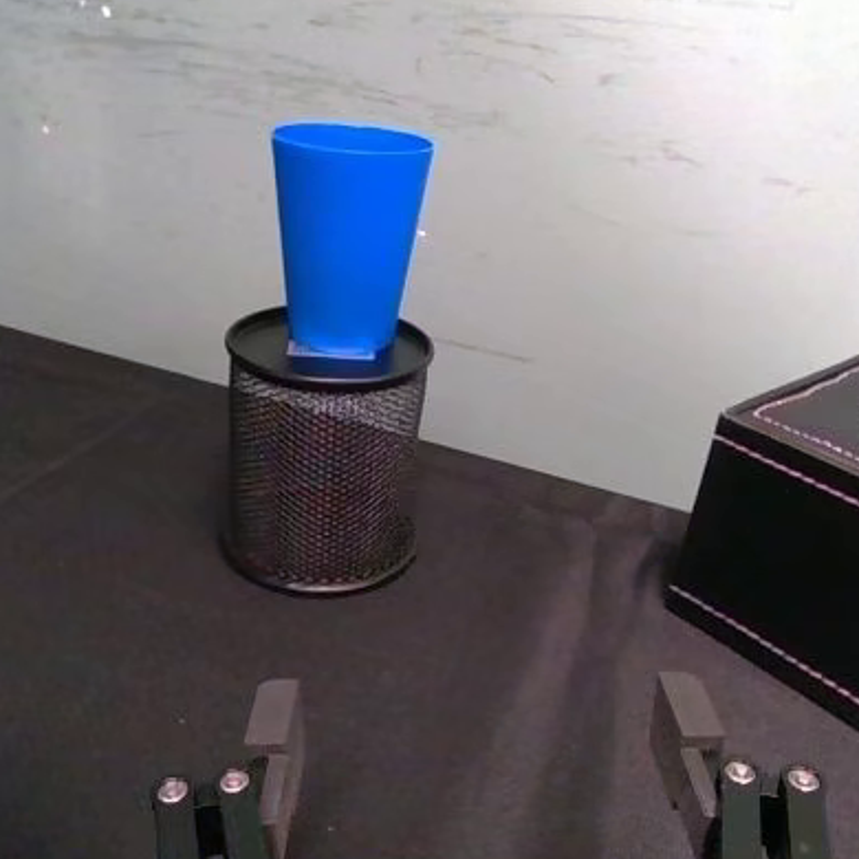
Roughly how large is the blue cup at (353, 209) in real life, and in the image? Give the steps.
Physical size ≈ 9.3 cm
Edge pixels: (353, 126), (353, 355)
Apparent size = 355 − 126 = 229 px
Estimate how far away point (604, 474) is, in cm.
74.0
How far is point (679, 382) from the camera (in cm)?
68.1
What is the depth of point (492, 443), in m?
0.77
